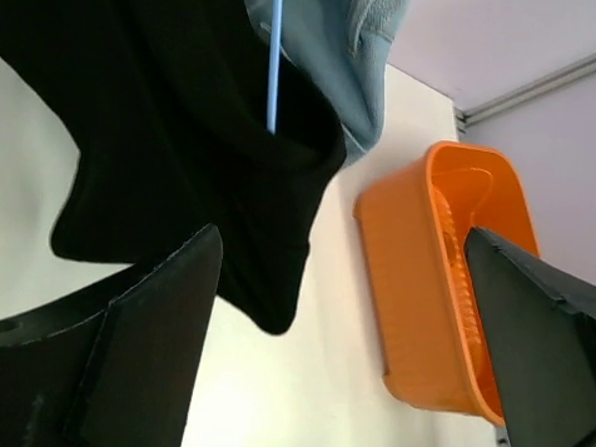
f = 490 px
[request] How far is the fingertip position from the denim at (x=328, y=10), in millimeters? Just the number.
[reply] 212
